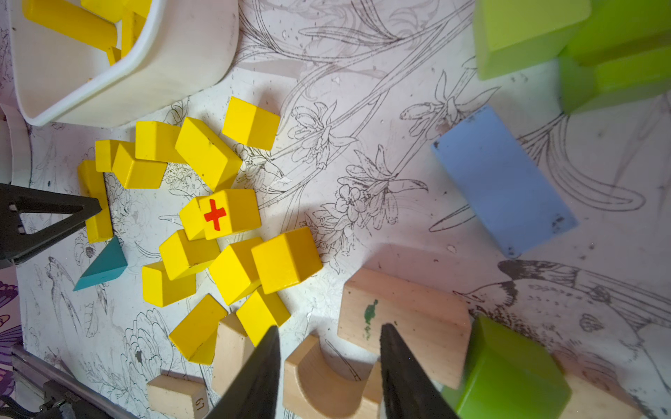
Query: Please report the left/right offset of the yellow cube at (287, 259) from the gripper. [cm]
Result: My estimate is 2.6 centimetres left.
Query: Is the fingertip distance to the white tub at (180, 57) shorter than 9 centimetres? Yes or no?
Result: no
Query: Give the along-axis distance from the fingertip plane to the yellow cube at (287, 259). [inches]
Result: The yellow cube at (287, 259) is 1.9 inches ahead.
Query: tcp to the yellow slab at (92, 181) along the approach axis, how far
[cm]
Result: Around 19.6 centimetres to go.
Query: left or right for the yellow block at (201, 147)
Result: Left, that's it.
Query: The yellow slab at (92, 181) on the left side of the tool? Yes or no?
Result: yes
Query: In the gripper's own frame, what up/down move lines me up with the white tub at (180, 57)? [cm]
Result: It's 10.0 centimetres up.
